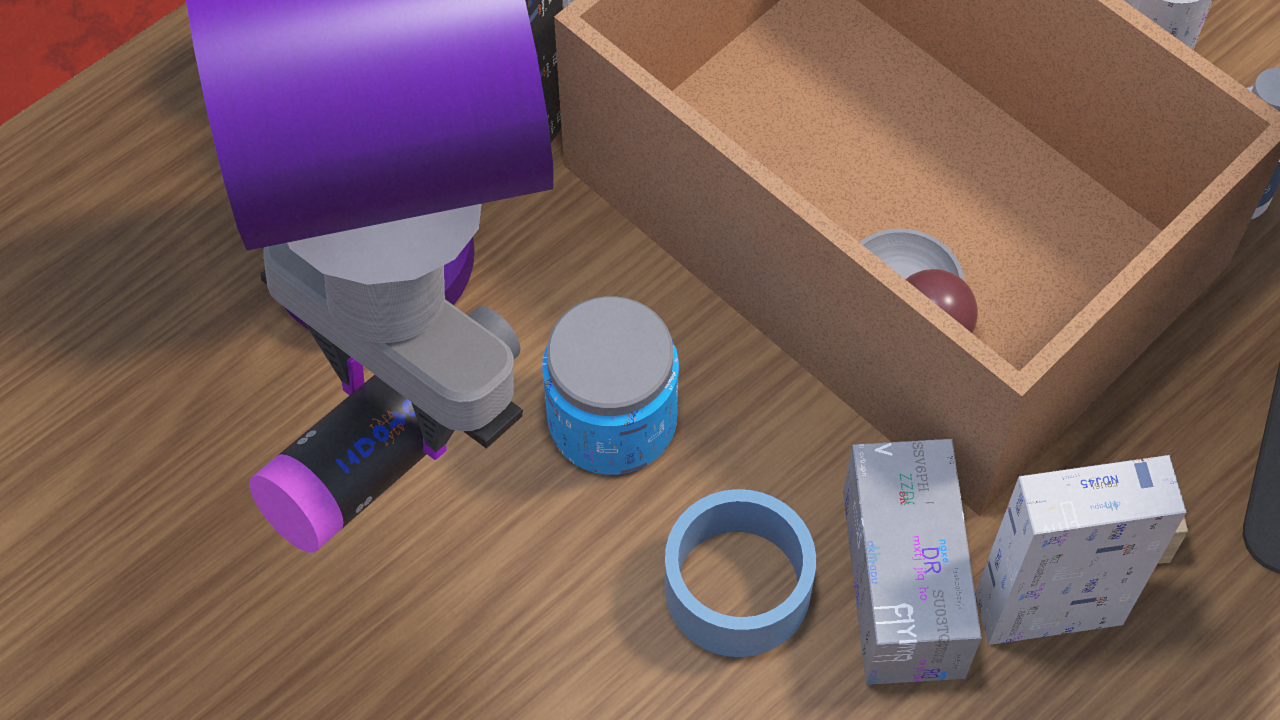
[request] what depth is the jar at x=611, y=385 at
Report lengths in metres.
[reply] 1.26
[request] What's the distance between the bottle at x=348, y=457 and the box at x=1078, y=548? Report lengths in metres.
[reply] 0.46
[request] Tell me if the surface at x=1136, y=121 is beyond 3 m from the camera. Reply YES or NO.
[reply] NO.
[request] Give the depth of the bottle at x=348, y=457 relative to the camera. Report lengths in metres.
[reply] 0.91
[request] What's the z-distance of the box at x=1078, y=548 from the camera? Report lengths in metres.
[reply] 1.16
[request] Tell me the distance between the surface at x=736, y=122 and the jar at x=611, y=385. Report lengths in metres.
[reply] 0.29
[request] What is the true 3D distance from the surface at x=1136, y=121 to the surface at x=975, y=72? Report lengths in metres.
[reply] 0.14
